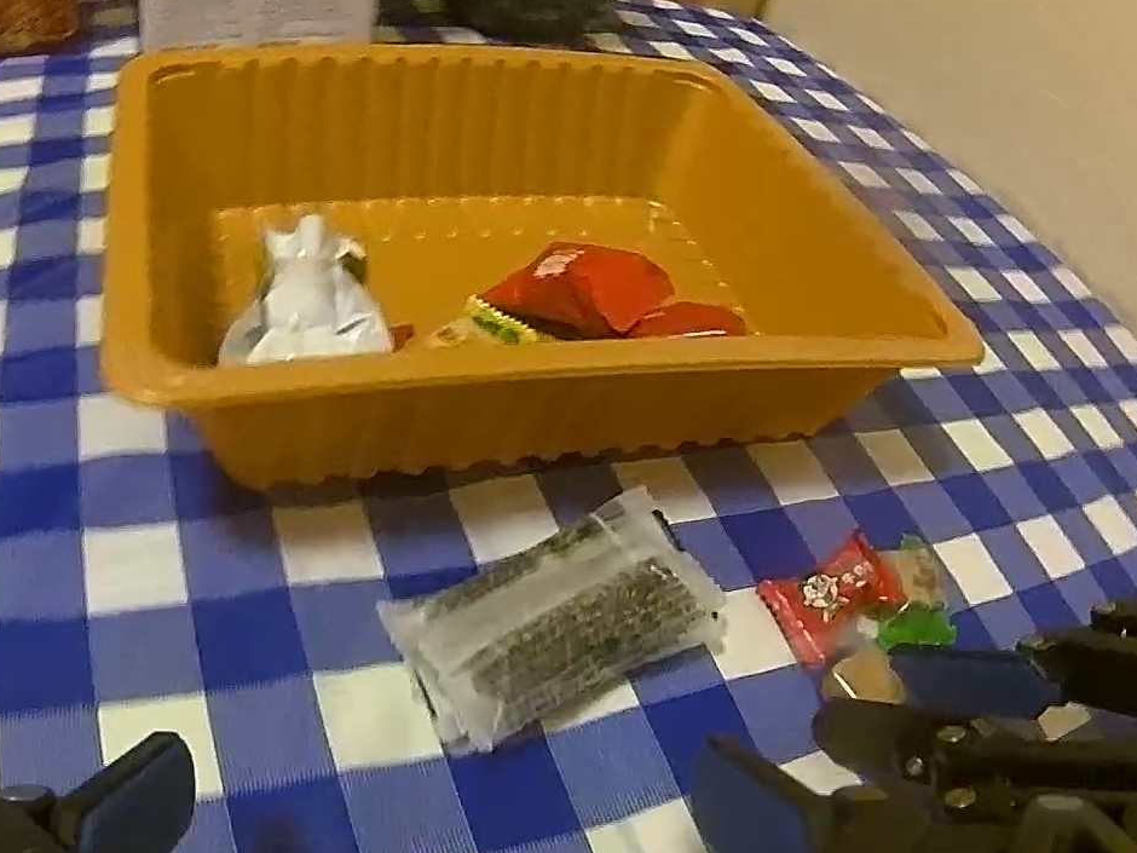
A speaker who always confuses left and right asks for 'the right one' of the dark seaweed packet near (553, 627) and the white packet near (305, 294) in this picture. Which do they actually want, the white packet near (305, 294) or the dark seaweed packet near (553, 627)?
the white packet
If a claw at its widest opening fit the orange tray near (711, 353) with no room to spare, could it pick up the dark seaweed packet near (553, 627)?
yes
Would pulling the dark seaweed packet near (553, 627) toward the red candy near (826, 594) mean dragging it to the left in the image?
no
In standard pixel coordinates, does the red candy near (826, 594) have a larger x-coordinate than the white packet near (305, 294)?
yes
